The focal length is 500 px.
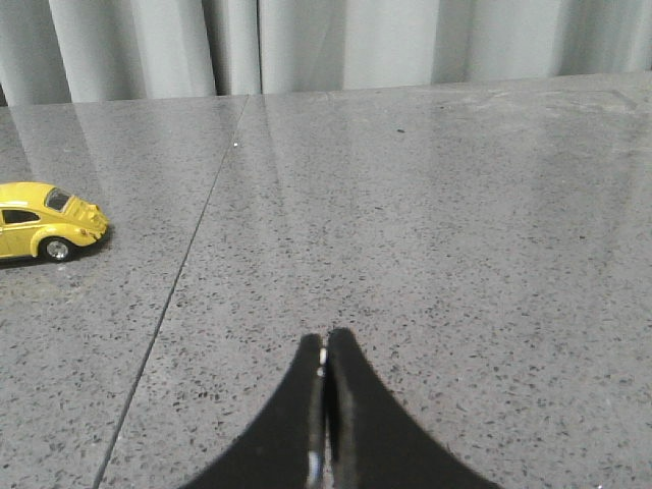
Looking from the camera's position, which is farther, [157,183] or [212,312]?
[157,183]

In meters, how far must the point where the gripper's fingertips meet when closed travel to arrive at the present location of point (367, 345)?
0.11

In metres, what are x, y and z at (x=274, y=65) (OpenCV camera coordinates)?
(-0.061, -0.212, 0.640)

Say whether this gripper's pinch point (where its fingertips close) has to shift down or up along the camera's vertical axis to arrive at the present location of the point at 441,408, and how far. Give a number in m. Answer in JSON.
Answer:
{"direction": "down", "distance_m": 0.035}

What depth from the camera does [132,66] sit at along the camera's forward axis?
0.68 metres

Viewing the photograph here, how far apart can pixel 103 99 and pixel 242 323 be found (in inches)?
21.81

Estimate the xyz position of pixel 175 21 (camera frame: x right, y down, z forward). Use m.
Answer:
(-0.182, -0.261, 0.627)

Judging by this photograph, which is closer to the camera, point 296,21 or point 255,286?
point 255,286

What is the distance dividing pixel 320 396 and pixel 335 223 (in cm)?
24.5

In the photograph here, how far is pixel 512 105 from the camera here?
558 millimetres

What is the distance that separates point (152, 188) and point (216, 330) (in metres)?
0.19

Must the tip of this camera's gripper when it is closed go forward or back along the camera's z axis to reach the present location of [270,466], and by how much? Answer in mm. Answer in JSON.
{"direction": "back", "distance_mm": 51}

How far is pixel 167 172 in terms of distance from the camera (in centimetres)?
42.4

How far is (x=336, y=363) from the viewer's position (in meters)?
0.10

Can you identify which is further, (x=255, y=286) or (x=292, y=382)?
(x=255, y=286)

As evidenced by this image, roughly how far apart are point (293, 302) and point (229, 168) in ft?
0.67

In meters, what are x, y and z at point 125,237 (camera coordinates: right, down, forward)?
(-0.127, 0.003, 0.324)

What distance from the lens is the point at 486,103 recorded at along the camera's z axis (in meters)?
0.57

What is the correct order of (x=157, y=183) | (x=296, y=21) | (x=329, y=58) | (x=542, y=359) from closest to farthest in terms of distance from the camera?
(x=542, y=359), (x=157, y=183), (x=296, y=21), (x=329, y=58)

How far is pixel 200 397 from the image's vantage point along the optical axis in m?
0.20

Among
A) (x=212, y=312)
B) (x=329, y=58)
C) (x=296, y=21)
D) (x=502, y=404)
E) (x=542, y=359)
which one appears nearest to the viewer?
(x=502, y=404)

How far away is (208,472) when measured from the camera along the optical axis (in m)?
0.07

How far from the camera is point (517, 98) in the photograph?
1.913ft

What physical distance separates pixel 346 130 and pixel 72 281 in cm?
30.5

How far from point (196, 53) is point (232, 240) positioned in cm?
41.8

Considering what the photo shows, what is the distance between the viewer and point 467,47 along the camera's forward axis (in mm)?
667

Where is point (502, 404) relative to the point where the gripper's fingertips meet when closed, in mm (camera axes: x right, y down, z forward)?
(65, 33, 75)
